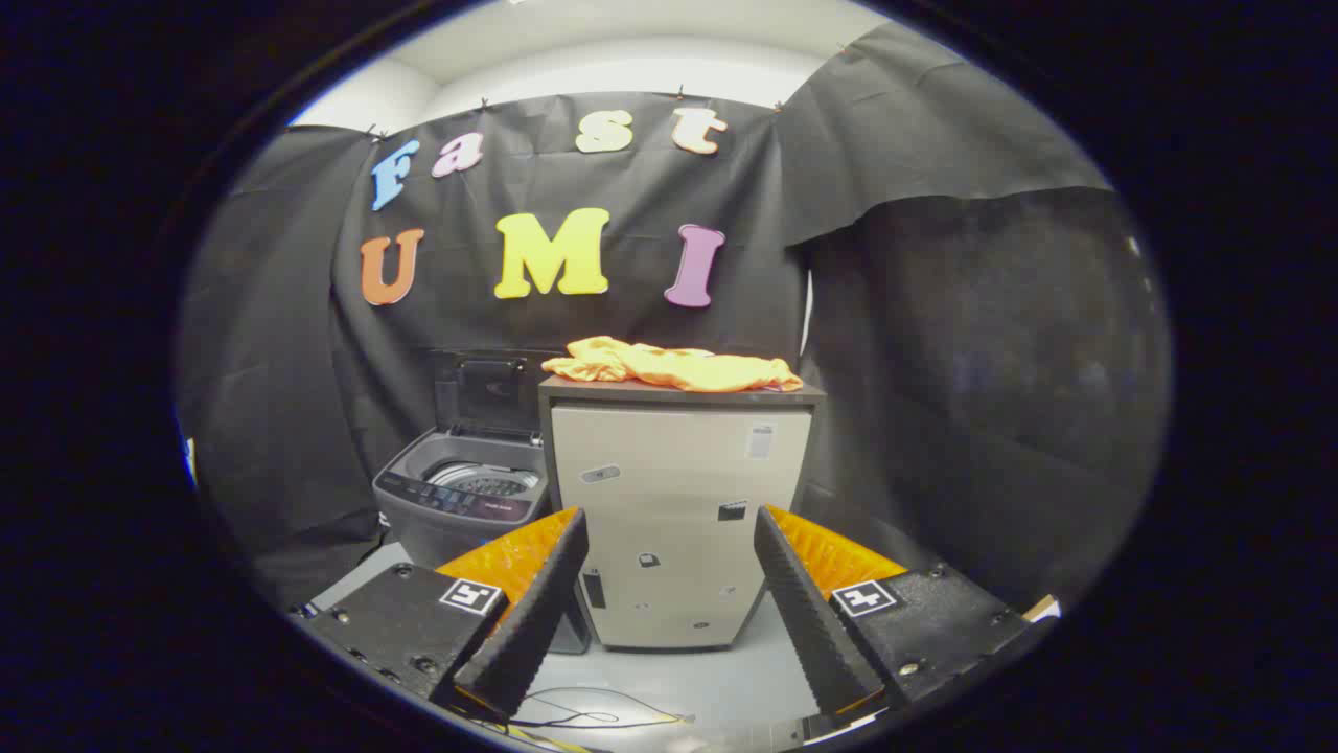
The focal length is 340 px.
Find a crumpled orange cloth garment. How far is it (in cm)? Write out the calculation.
Pixel: (673, 366)
Edges: (563, 357), (797, 375)
Apparent span = √((797 - 563)² + (375 - 357)²) = 235 px
Actual span ≈ 34.8 cm
Distance from the camera = focal length × actual span / apparent span = 340 × 34.8 / 235 = 50.3 cm
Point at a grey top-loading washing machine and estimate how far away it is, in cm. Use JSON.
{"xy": [465, 498], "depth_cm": 49.0}
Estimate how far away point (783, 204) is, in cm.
89.8
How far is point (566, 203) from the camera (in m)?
0.868
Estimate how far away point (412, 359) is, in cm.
90.5
